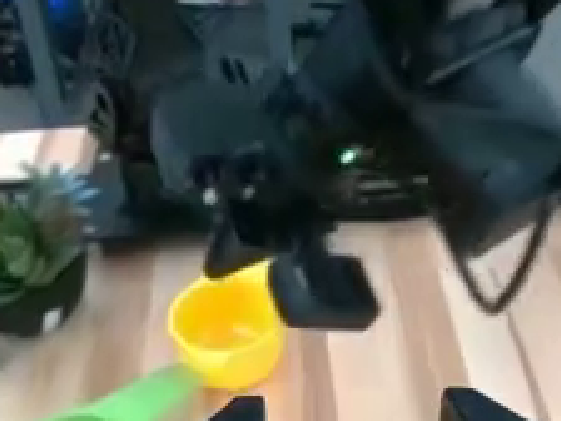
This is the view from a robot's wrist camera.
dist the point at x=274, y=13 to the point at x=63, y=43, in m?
0.567
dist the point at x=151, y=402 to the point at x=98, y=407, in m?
0.032
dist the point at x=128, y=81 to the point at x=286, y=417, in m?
0.260
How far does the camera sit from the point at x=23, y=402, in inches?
21.6
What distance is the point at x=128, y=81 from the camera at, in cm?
58.7
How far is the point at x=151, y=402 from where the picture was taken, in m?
0.493
